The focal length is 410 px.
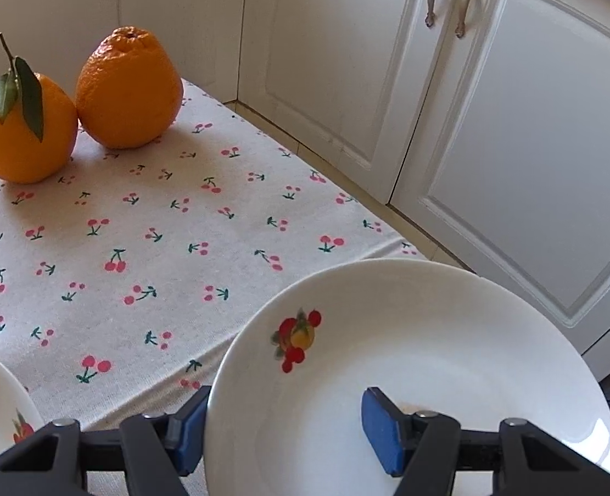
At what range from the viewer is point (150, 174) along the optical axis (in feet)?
0.88

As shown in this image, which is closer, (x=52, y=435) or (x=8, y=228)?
(x=52, y=435)

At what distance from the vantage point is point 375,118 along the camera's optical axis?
0.90m

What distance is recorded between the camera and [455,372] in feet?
0.58

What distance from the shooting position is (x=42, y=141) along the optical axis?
0.706ft

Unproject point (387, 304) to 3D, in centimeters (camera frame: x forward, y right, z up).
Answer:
(18.1, 3.8, -2.5)

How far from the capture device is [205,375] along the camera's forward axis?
173 mm

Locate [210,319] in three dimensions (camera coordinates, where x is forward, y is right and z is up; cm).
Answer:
(19.5, -4.6, -3.5)

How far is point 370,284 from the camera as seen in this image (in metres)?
0.18

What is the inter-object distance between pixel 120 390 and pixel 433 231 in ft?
2.83

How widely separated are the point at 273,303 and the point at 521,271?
0.78 m

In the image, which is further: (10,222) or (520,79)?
(520,79)

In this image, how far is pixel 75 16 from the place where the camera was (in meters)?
0.74

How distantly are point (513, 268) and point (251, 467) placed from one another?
812mm

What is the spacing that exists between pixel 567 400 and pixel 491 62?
2.217ft

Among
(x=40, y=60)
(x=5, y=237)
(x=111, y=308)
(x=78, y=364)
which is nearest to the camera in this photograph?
(x=78, y=364)

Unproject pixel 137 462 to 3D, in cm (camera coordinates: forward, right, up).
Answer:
(7.1, -3.5, -4.3)

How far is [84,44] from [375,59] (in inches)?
27.17

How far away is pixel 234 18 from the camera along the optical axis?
1.06 m

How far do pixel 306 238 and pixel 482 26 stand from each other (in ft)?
2.08

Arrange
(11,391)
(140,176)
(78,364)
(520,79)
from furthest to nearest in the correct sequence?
(520,79) > (140,176) > (78,364) > (11,391)

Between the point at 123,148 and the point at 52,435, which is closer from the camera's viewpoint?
the point at 52,435

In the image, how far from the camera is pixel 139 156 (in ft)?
0.93
